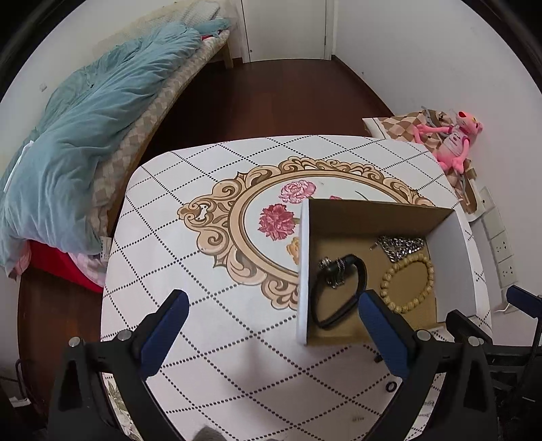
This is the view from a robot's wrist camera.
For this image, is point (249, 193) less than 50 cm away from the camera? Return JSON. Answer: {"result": true}
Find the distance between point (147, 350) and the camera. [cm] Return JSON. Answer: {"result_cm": 6.2}
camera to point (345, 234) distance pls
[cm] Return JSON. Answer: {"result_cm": 22.7}
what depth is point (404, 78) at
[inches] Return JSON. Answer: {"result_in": 28.2}
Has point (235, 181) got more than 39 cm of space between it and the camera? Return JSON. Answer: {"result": false}
